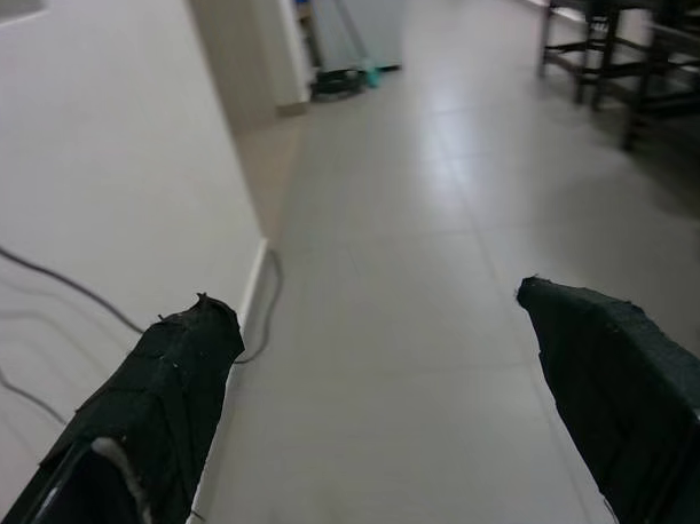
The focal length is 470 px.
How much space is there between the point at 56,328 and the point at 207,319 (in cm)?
51.2

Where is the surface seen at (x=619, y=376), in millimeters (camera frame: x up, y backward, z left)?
(-18, -72, -41)

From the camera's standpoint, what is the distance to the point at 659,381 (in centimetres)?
6.4

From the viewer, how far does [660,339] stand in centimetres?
7.2

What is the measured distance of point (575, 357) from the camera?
0.084 meters

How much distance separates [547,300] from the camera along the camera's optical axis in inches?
3.79

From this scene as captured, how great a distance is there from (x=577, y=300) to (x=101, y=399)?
0.081 m

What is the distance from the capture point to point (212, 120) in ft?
3.356

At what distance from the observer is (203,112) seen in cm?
97.8

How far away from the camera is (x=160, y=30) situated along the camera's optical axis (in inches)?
33.02

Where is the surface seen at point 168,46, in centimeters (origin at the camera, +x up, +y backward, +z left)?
(39.8, -86.2, 33.4)

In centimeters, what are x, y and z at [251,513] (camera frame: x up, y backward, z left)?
(-42.3, -79.6, 16.6)

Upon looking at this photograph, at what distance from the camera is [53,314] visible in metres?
0.506

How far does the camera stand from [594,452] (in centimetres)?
8.0
